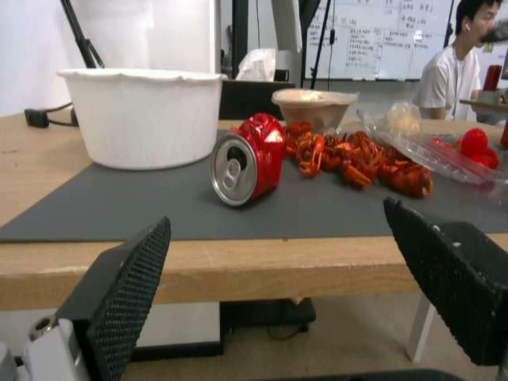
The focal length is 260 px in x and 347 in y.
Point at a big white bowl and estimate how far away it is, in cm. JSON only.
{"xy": [143, 113], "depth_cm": 30.3}
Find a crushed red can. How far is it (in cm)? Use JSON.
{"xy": [248, 158], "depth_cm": 24.2}
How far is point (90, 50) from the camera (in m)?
0.603
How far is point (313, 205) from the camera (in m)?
0.271
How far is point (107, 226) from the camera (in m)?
0.220
